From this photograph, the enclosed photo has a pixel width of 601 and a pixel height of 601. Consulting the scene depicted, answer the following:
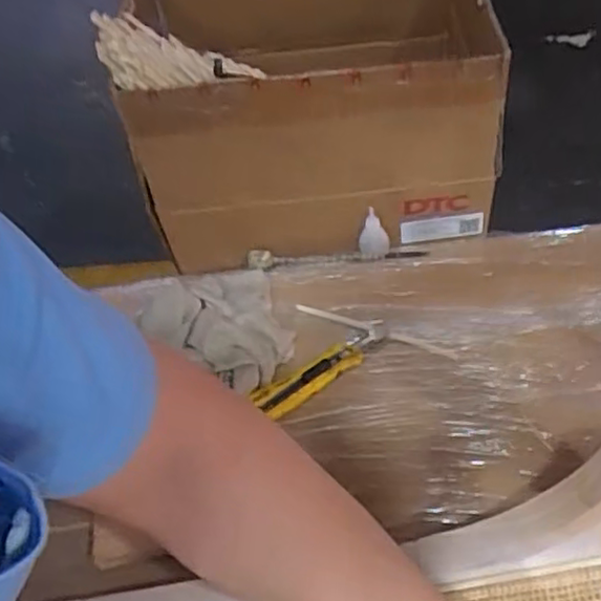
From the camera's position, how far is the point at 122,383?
33.1 centimetres

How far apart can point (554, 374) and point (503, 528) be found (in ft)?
0.77

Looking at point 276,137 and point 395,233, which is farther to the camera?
point 395,233

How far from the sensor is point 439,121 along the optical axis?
0.70 m

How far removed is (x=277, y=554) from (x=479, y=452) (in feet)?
1.06

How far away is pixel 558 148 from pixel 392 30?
4.328 feet

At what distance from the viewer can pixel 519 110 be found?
2.09 meters

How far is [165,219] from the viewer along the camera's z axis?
0.80 meters

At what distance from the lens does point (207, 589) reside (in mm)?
580

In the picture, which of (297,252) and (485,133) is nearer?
(485,133)

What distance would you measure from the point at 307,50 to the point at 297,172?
0.936ft

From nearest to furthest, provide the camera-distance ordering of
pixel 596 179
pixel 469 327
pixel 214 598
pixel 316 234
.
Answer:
pixel 214 598 → pixel 469 327 → pixel 316 234 → pixel 596 179

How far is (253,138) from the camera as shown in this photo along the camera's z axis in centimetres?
71.1

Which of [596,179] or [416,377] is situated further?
[596,179]

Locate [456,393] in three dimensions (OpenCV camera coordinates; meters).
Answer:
(0.161, 0.095, 0.694)

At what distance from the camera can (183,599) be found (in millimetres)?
576

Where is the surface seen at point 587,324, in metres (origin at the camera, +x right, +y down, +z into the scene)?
(0.312, 0.026, 0.721)

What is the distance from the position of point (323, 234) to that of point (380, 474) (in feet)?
0.97

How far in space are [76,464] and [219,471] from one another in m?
0.08

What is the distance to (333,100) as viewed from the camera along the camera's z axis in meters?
0.68

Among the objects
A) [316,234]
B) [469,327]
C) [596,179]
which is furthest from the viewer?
[596,179]

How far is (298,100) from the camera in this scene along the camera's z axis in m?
0.68

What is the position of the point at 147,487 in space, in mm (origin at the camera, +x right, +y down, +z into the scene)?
(-83, 102, 389)
